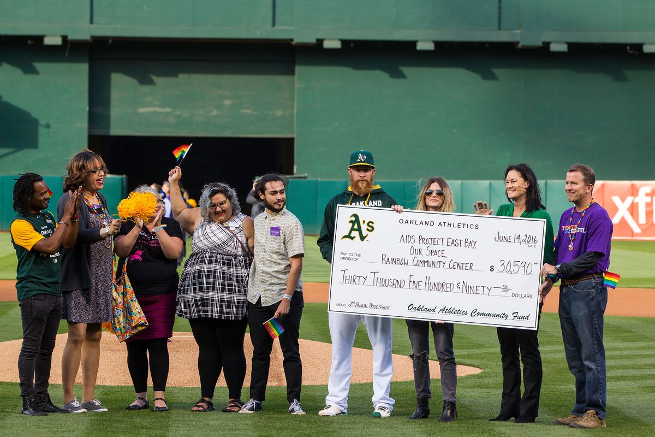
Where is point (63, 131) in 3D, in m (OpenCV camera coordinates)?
(-9.97, -3.27, 63.37)

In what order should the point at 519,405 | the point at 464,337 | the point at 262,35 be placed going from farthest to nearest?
the point at 262,35 → the point at 464,337 → the point at 519,405

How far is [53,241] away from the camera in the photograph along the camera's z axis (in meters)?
12.5

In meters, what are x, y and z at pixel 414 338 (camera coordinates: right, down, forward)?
(0.68, 0.94, 13.13)

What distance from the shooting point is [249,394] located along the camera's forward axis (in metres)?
14.5

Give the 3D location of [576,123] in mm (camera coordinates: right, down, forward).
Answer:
(9554, -3639, 64437)

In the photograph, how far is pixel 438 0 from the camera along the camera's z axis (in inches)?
2448

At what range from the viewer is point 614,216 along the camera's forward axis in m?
60.9

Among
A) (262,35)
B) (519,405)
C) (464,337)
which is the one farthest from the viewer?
(262,35)

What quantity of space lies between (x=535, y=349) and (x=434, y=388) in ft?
12.0

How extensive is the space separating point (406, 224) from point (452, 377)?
1339mm

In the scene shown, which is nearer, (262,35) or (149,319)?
(149,319)

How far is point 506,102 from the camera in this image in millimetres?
63812

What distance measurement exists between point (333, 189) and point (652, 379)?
150ft

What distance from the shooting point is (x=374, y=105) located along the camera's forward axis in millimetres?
64062

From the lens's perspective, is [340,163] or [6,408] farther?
[340,163]

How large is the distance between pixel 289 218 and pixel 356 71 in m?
50.7

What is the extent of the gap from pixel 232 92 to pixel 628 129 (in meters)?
15.3

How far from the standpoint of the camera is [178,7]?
61375 millimetres

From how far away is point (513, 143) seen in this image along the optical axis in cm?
6419

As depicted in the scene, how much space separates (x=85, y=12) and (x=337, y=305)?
49.0 meters

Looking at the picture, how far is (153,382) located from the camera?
44.8 feet

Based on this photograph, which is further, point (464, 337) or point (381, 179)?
point (381, 179)
